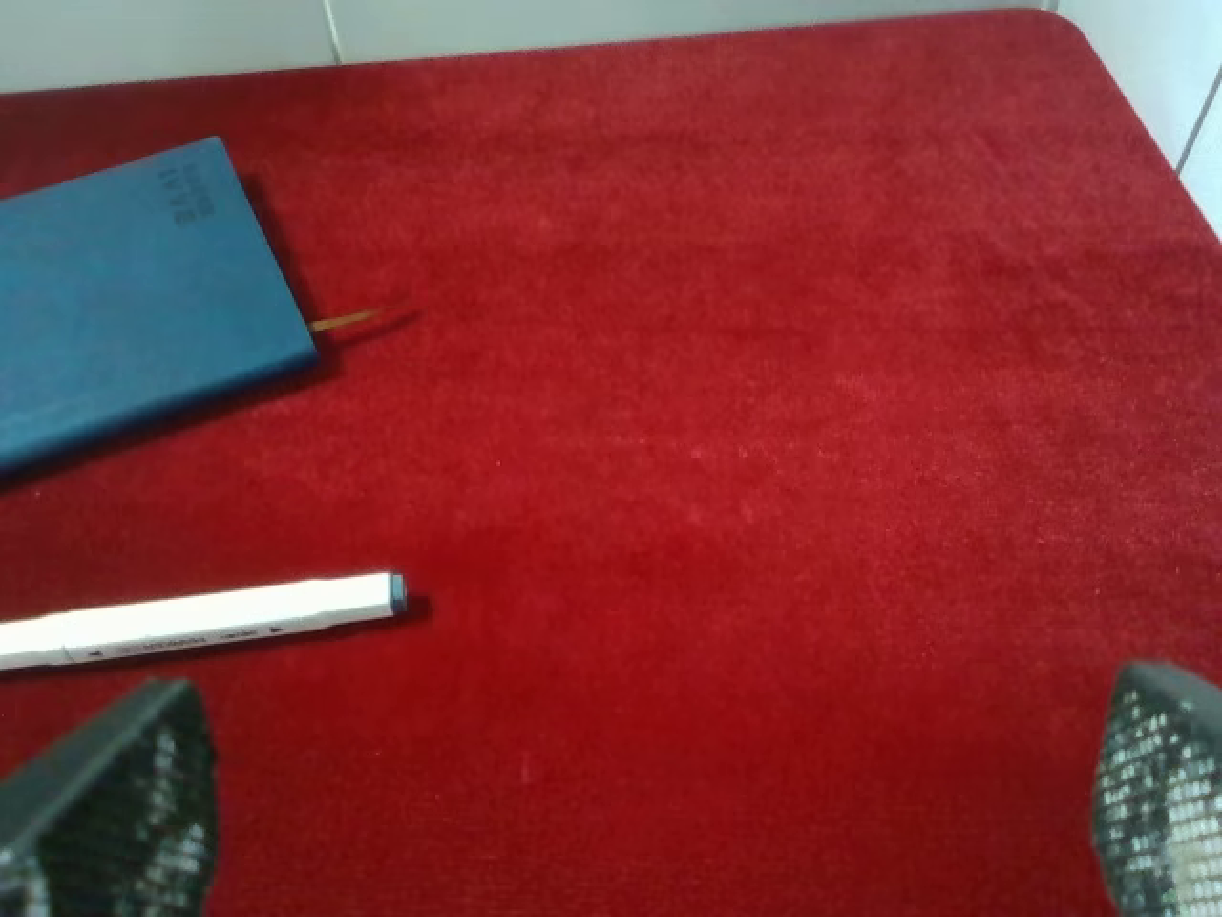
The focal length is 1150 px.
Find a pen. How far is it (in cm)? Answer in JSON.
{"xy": [117, 631], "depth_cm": 40.2}
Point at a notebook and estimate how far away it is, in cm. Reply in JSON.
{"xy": [146, 300], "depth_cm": 50.5}
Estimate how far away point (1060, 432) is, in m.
0.470
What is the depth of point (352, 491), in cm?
45.8
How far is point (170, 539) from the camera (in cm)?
44.4
